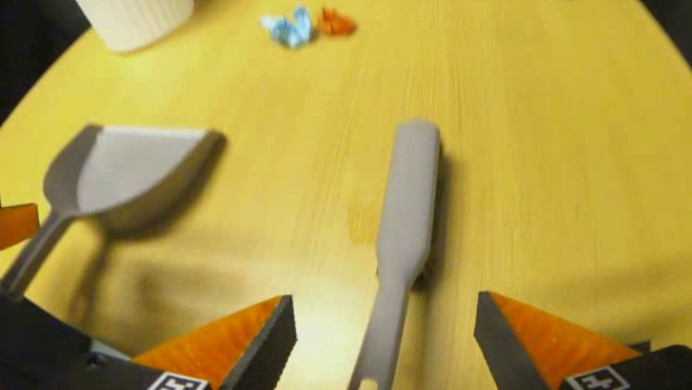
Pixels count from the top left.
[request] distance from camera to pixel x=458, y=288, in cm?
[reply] I'd estimate 26.7 centimetres.
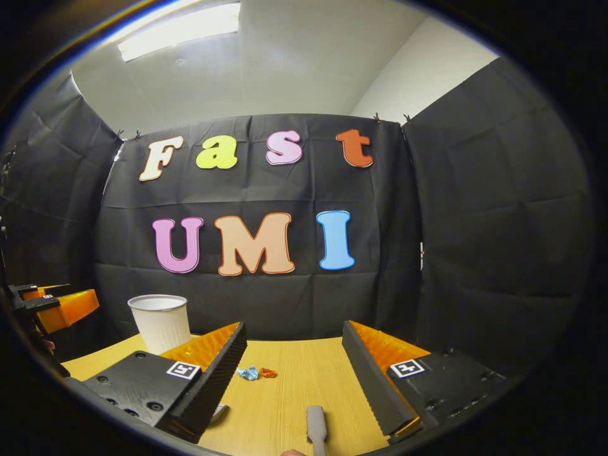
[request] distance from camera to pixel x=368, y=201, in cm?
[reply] I'd estimate 117.3 centimetres.
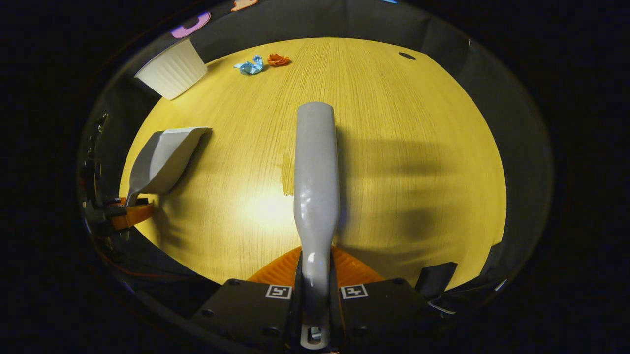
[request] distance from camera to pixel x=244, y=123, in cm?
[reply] I'd estimate 20.8 centimetres.
